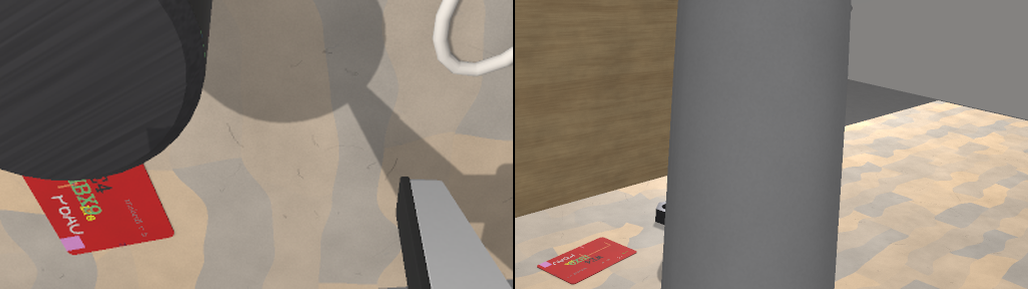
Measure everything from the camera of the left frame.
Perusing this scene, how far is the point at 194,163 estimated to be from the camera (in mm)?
329

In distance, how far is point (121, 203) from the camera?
0.343 metres

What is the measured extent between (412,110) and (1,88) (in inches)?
7.37

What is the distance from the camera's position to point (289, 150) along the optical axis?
324 millimetres

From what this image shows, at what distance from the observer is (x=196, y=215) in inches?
13.72

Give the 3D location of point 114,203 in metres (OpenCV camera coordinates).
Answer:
(-0.065, 0.027, 0.343)

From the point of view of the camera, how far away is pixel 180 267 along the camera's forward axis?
371 millimetres

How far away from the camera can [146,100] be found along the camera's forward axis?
0.567 feet

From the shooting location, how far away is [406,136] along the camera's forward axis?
0.319 meters

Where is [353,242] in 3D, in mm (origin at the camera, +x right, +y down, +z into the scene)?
(48, 48, 361)

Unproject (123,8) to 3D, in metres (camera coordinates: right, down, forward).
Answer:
(-0.028, -0.029, 0.158)

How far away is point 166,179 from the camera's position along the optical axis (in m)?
0.335

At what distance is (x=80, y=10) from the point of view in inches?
6.22
